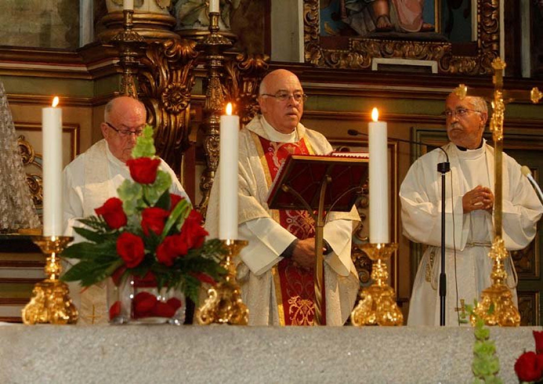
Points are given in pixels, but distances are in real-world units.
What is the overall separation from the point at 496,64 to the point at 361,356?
5.55 feet

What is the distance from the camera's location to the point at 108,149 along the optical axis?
13.0 meters

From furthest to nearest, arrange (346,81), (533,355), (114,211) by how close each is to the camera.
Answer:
(346,81) > (114,211) > (533,355)

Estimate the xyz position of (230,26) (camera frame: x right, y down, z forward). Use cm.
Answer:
(-29, -116, 1777)

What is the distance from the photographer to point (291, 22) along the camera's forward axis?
18328 millimetres

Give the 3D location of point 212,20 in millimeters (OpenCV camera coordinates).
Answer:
(-327, -952, 14062)

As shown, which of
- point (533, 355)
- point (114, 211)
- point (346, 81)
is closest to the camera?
point (533, 355)

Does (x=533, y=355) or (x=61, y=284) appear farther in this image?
(x=61, y=284)

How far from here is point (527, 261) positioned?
1881 centimetres

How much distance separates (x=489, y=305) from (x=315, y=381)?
111 centimetres

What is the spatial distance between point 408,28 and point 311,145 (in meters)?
5.51

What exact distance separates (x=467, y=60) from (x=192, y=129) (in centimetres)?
392

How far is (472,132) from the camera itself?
49.4 feet

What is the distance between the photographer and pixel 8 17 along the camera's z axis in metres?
17.0

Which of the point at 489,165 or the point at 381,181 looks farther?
the point at 489,165

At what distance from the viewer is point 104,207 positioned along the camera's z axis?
7.06 m

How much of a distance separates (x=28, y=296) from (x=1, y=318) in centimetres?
37

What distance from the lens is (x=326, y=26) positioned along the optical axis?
18.7 metres

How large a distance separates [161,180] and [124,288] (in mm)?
325

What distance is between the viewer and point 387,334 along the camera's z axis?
723 cm

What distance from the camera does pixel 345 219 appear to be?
12937 mm

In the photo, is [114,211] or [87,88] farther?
[87,88]

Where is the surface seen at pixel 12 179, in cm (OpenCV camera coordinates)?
(-158, -8, 1539)
